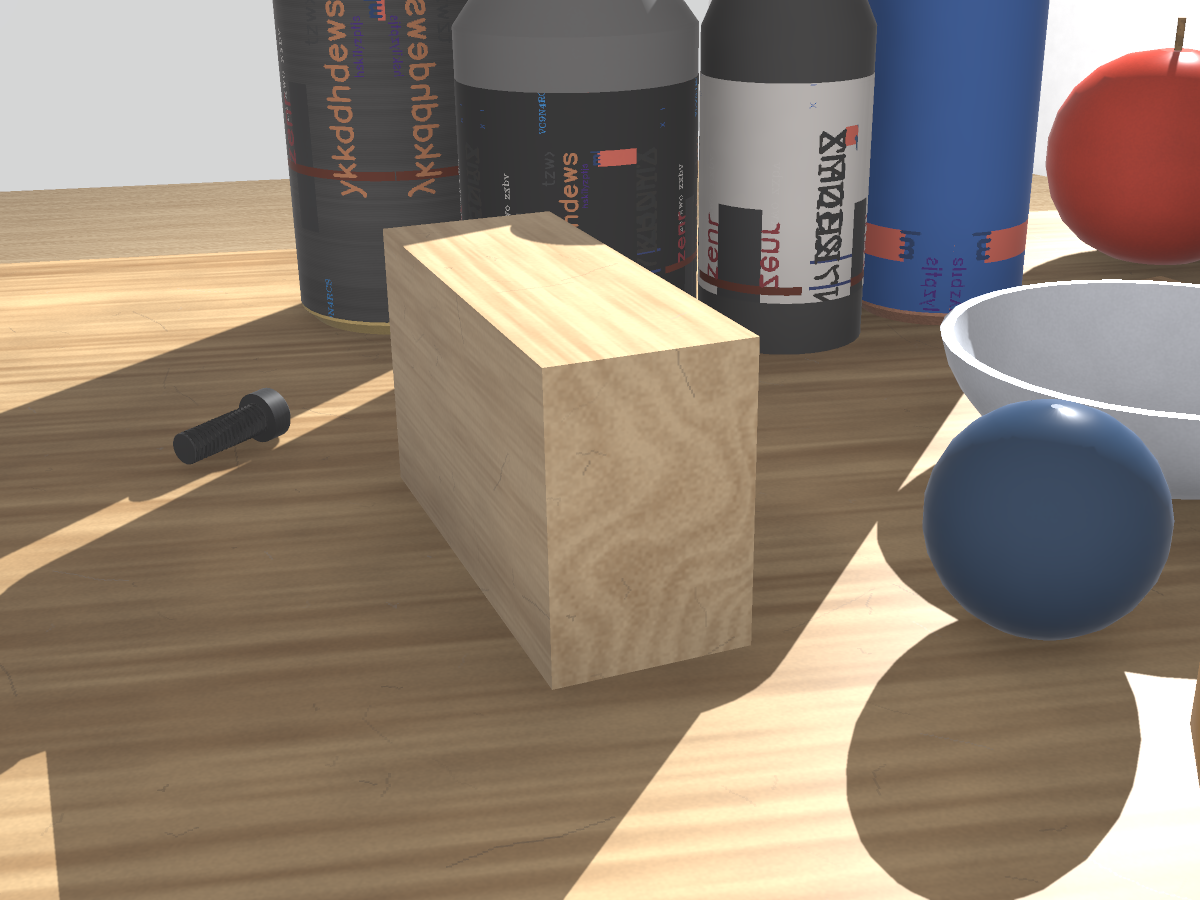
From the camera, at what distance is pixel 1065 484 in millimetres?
241

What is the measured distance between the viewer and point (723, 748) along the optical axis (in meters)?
0.23

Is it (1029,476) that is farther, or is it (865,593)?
(865,593)

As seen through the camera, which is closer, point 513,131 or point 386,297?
point 513,131

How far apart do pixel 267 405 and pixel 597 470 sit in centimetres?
14.0

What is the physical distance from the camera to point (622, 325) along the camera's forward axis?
0.25 m

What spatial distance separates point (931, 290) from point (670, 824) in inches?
9.98

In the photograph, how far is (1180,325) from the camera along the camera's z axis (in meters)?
0.37

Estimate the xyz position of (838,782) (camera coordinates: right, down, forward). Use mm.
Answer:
(37, 51, 225)

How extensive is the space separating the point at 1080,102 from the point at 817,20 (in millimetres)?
139

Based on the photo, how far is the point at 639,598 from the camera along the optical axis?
0.25 m

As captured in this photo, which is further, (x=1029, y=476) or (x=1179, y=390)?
(x=1179, y=390)

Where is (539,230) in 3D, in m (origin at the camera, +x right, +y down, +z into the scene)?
(-0.013, -0.047, 0.312)

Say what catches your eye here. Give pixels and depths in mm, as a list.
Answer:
- bolt (236, 427): 346 mm
- ball (1048, 519): 240 mm

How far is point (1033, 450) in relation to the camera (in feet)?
0.80

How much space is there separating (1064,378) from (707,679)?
16.1cm

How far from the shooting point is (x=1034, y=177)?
461.6cm

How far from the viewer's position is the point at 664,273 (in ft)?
1.25
